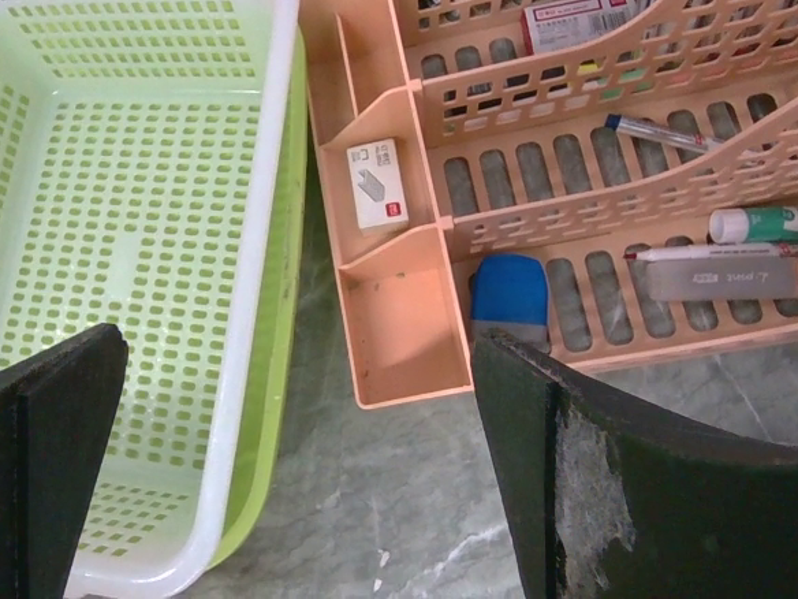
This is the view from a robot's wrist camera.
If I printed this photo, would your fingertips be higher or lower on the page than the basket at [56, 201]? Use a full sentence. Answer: The fingertips are lower in the photo.
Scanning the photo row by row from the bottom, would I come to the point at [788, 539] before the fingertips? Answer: Yes.
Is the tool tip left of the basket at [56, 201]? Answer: no
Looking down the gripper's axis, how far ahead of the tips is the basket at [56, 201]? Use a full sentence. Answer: The axial distance from the jaws to the basket at [56, 201] is 9.6 inches.
